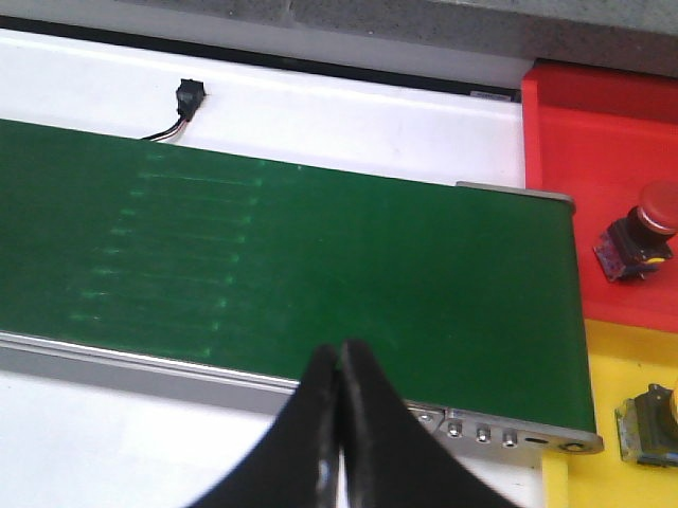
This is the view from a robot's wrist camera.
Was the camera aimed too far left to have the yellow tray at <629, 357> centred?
Yes.
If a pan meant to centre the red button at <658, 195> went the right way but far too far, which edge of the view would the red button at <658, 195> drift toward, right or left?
Left.
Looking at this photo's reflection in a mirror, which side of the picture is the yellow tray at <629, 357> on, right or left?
Left.
